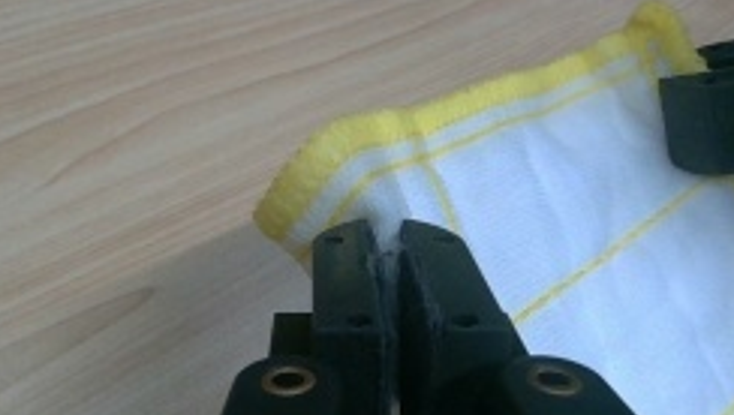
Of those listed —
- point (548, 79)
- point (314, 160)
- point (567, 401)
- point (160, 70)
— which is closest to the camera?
point (567, 401)

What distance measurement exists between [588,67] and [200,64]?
131mm

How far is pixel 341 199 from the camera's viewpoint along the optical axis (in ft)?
0.35

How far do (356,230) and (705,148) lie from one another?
0.09 metres

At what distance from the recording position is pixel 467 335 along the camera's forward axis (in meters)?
0.07

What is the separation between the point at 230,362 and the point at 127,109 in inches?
3.71

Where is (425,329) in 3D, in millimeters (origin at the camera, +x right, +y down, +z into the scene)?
(7, 15, 80)

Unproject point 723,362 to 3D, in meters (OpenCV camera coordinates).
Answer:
(0.075, 0.033, 0.140)

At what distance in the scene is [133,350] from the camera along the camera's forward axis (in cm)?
16.1

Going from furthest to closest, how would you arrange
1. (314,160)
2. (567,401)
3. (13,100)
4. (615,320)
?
(13,100)
(615,320)
(314,160)
(567,401)

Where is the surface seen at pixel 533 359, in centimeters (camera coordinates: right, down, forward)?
(1.9, 1.7, 7.3)

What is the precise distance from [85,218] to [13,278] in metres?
0.03

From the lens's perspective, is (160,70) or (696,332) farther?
(160,70)

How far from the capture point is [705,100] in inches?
5.60

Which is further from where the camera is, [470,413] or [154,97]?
[154,97]

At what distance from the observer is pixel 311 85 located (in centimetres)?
23.3

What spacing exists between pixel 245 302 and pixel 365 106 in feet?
0.29

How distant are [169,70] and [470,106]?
0.13 meters

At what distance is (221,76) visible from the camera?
22.7 centimetres

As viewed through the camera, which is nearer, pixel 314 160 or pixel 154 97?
pixel 314 160

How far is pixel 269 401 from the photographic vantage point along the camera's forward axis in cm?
6.7

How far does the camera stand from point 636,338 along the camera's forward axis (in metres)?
0.13

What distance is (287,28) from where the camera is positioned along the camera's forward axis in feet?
0.82
